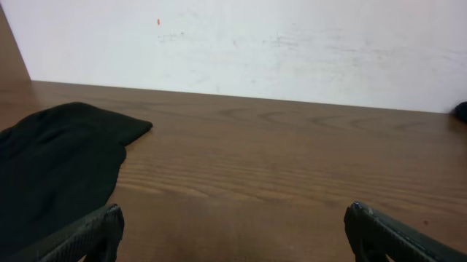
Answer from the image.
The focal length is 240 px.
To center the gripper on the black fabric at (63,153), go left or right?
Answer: Left
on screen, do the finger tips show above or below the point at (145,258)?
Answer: Above
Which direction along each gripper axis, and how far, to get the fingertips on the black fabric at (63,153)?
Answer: Left: 26.7 cm, down: 11.9 cm and forward: 24.1 cm
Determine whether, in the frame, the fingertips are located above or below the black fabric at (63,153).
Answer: Below
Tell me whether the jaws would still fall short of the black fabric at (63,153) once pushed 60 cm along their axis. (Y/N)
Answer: N
